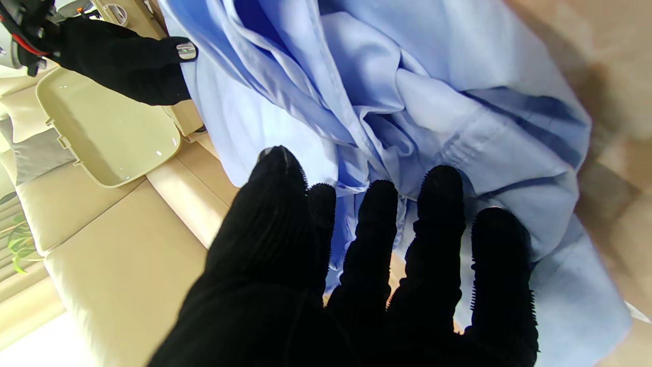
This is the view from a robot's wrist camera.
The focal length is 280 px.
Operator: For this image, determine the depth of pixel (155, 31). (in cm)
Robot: 43.6 cm
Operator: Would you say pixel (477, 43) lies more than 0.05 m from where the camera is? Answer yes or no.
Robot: yes
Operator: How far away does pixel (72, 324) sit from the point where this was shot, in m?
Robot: 0.421 m
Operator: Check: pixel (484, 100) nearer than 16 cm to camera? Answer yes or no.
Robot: yes
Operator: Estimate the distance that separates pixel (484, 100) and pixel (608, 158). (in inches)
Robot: 1.7 in
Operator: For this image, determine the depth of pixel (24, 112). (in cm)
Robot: 67.8 cm
